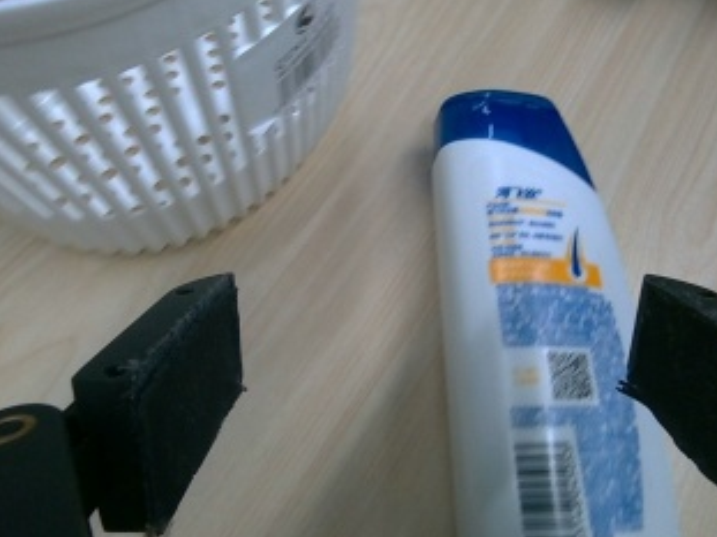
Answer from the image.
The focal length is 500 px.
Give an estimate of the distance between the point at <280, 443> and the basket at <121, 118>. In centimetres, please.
Roughly 10.0 centimetres.

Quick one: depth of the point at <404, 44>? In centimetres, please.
Its depth is about 21.8 centimetres.

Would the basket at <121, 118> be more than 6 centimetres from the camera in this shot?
Yes

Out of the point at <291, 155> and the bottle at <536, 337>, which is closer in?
The bottle at <536, 337>.

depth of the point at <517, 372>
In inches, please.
5.0 inches.

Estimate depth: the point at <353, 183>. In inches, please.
Its depth is about 7.5 inches.

